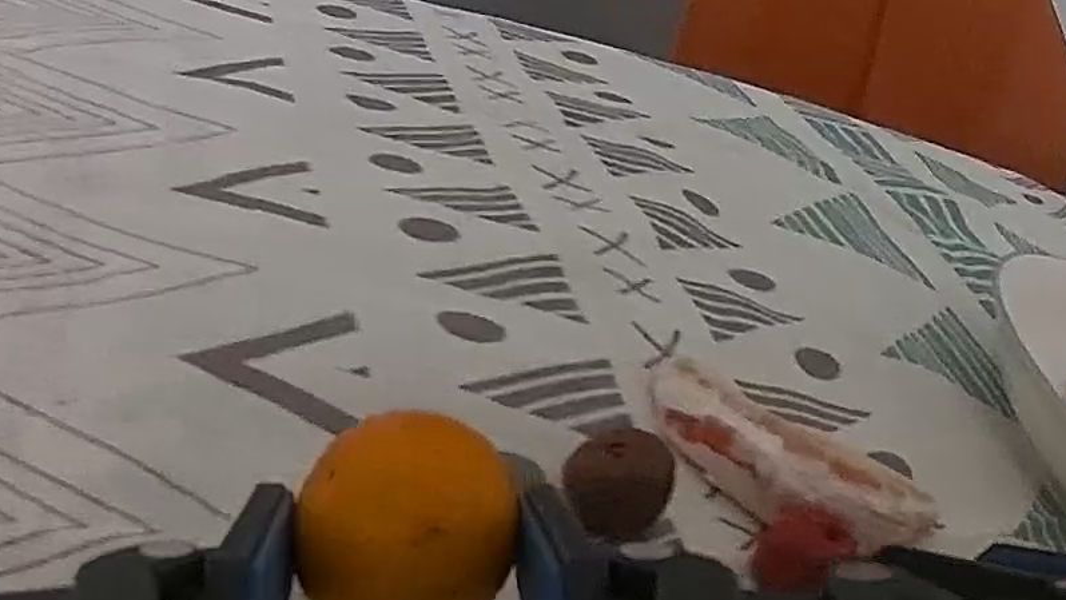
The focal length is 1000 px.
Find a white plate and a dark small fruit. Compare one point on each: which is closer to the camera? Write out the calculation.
White plate: at (1062, 312), depth ≈ 34.4 cm
Dark small fruit: at (617, 480), depth ≈ 21.0 cm
Depths: 21.0 < 34.4
Closer to the camera: dark small fruit
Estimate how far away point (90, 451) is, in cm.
19.2
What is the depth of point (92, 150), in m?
0.292
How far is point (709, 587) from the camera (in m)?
0.095
